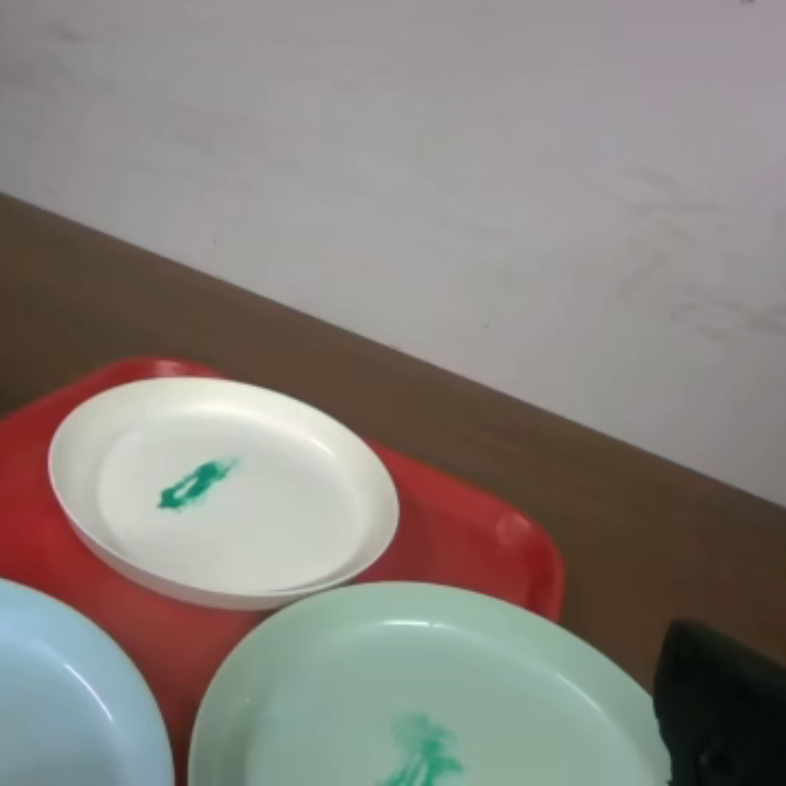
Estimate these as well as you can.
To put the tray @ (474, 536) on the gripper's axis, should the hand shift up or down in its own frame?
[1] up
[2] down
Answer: 2
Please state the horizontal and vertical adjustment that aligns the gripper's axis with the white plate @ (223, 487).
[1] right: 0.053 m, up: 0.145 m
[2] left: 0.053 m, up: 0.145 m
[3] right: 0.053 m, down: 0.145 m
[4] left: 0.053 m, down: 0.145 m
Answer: 4
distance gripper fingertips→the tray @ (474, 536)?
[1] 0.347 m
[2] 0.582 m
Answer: 1
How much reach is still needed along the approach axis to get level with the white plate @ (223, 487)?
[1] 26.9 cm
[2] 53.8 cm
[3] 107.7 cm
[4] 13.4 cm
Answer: 1
